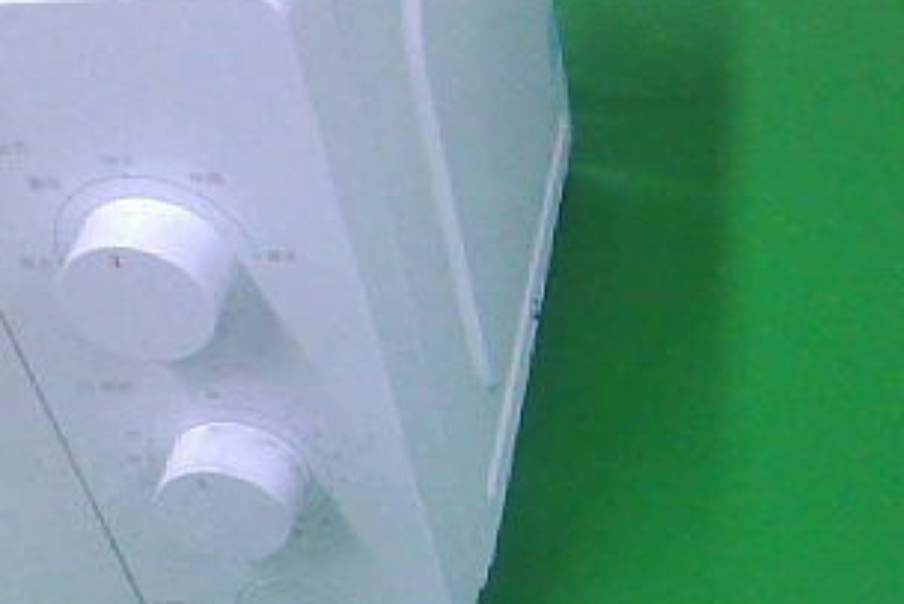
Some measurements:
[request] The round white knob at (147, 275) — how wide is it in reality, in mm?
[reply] around 34mm
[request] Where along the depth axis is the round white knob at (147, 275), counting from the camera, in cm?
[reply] around 32.9cm
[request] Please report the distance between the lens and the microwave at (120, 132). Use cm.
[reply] around 32.2cm
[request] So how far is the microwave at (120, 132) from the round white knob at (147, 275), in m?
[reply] around 0.032m
